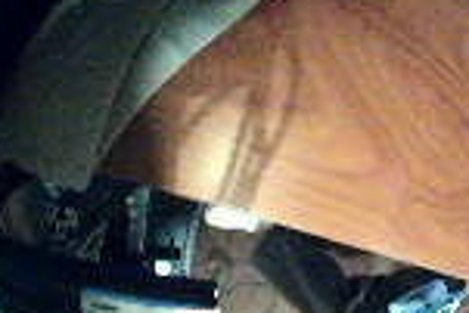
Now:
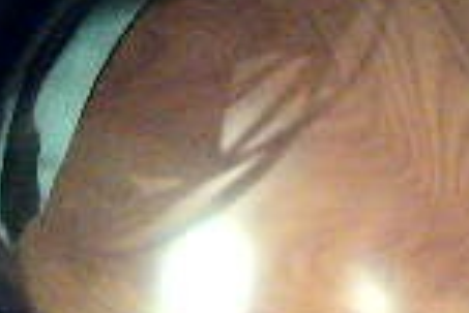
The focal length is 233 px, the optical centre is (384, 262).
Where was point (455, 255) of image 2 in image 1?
out of view
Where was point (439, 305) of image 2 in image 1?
out of view
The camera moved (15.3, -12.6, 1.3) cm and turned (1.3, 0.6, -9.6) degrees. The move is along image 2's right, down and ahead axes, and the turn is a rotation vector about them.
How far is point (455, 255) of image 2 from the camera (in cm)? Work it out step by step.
Match in image 1: out of view, so can't triangulate
Depth by eye ≈ 19.3 cm
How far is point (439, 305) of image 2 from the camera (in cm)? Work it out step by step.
Match in image 1: out of view, so can't triangulate
Depth by eye ≈ 23.4 cm
